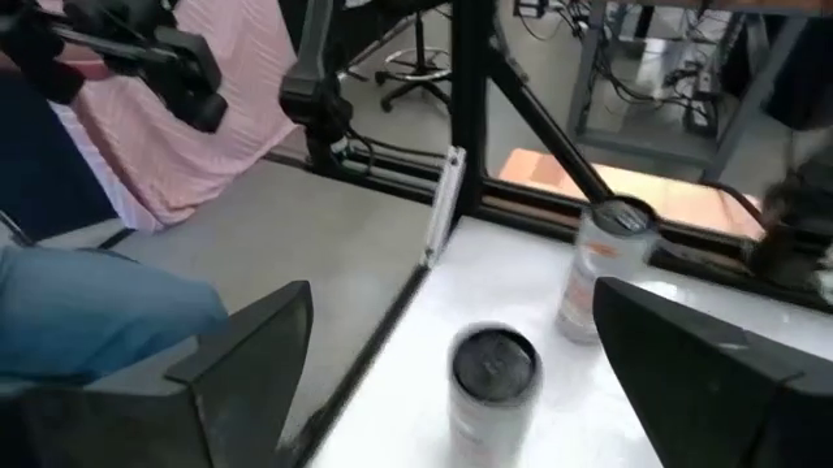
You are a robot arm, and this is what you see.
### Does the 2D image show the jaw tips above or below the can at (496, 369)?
Above.

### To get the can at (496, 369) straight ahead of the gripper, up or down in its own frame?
Down.

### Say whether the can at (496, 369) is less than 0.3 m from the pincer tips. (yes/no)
Yes.

